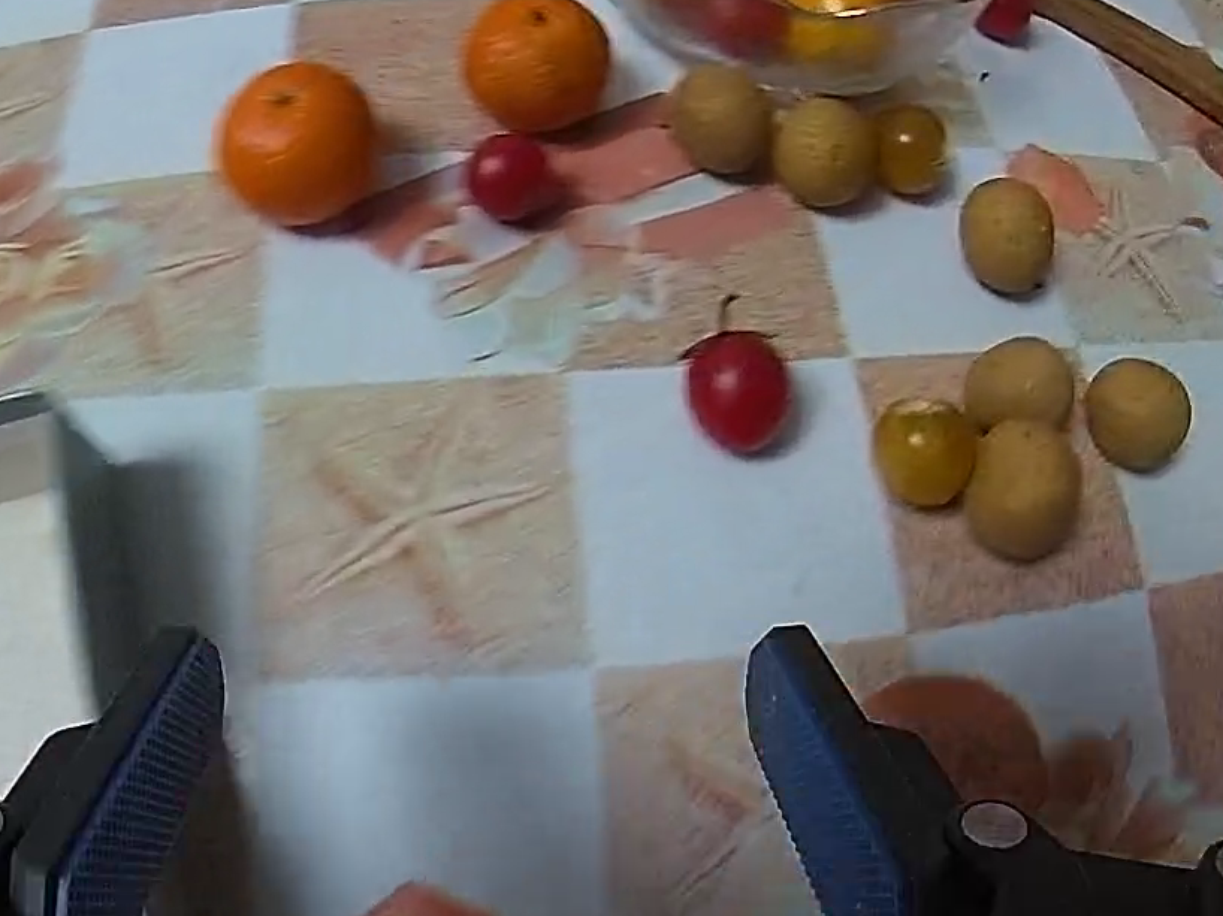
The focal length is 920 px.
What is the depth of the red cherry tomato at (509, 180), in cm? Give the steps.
Actual size ~ 2.1 cm
Endpoints: (490, 135), (527, 219)
Size in the image = sqrt((527 - 490)**2 + (219 - 135)**2) = 92 px
Depth = focal length * actual size / size in the image = 920 * 2.1 / 92 = 21.0 cm
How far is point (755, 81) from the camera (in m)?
0.21
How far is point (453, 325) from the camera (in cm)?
20.2
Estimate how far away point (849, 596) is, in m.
0.17
